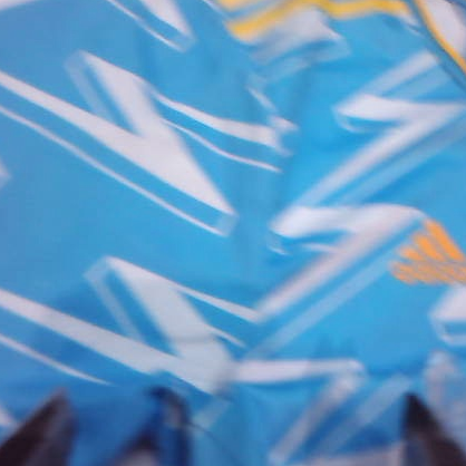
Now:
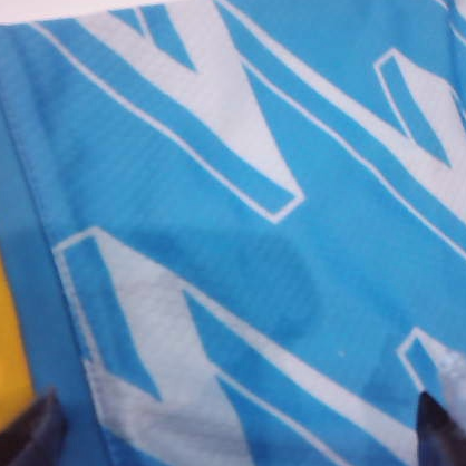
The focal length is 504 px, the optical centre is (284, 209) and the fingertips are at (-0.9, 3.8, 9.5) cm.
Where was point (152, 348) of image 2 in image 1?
out of view
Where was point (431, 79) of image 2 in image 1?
[122, 73]
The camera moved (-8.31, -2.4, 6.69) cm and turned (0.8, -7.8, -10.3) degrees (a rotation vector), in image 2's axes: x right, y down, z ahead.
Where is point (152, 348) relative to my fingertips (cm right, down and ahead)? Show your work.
In image 1: out of view, so can't triangulate
Depth by eye ≈ 12.0 cm
Right of the camera = (x − centre x) × depth ÷ focal length = (152 − 284) × 12.0 ÷ 504 = -3.1 cm
Down from the camera = (y − centre y) × depth ÷ focal length = (348 − 209) × 12.0 ÷ 504 = 3.3 cm
Offset = (right, down, depth) − fingertips = (-3.1, 3.3, 12.0) − (-0.9, 3.8, 9.5) = (-2.2, -0.5, 2.5) cm
Between the fingers? no
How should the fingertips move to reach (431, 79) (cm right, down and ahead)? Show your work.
In image 1: (122, 73)
Lens distortion: small
Without the rotation = (122, 73) rotated by (-0.8, 7.8, 10.3) degrees = (220, 65)
Parallax in x = 220 − 431 = -211 px
Pixels from centre = 220 − 284 = -64 px
Depth = (focal length × move right − pixels from centre × move ahead) ÷ parallax = (504 × (-8.31) − (-64) × 6.69) ÷ (-211) = (-4188.24 − (-428.16)) ÷ (-211) = -3760.08 ÷ (-211) = 17.8 cm
Right of the camera = (x − centre x) × depth ÷ focal length = (431 − 284) × 17.8 ÷ 504 = 5.2 cm
Down from the camera = (y − centre y) × depth ÷ focal length = (79 − 209) × 17.8 ÷ 504 = -4.6 cm
Offset = (right, down, depth) − fingertips = (5.2, -4.6, 17.8) − (-0.9, 3.8, 9.5) = (6.1, -8.4, 8.3) cm
Between the fingers? no
